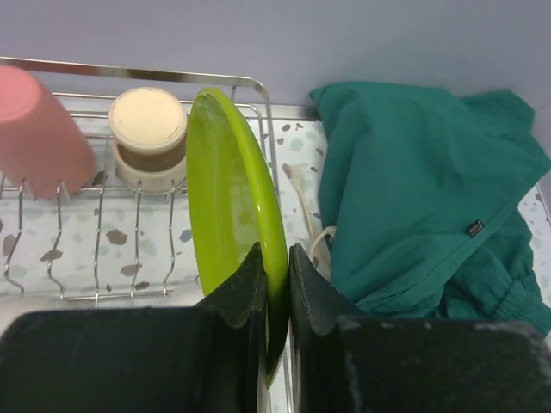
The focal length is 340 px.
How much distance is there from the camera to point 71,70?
11.42 inches

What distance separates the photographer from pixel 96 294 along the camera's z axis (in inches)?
13.09

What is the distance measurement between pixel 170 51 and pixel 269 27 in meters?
0.108

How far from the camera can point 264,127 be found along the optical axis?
17.61 inches

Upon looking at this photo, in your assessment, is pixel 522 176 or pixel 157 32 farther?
pixel 522 176

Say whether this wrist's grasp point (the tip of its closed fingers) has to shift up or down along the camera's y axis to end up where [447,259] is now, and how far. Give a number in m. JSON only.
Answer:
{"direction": "down", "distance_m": 0.029}

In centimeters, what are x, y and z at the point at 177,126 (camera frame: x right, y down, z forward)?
(-9.3, -7.7, 30.2)

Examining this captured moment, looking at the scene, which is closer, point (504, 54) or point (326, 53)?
point (326, 53)

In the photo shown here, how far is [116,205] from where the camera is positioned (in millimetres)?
368

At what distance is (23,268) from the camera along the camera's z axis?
1.075 ft

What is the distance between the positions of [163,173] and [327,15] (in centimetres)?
22.7

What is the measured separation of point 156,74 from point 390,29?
252 mm

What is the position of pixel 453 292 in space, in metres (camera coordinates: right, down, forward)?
(0.199, 0.095, 0.391)

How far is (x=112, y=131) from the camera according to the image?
28.3 cm

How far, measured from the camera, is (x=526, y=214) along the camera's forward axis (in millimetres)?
512

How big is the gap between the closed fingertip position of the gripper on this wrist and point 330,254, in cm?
26.8

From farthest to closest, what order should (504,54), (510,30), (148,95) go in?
1. (504,54)
2. (510,30)
3. (148,95)

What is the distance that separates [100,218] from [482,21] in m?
0.467

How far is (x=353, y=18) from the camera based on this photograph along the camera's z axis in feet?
1.131

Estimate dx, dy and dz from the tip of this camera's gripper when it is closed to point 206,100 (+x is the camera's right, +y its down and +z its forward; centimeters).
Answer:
(-3.9, -7.7, 2.8)

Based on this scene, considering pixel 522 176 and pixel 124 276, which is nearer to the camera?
pixel 124 276

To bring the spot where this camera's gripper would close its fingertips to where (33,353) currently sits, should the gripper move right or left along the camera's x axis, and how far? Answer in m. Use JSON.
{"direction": "left", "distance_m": 0.022}

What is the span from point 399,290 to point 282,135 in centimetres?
24.4

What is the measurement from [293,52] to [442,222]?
25.6 cm

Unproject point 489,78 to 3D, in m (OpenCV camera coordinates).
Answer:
(0.294, -0.189, 0.476)

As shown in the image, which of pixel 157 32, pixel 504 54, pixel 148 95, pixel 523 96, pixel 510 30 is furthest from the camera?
pixel 523 96

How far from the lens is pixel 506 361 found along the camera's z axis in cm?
3.1
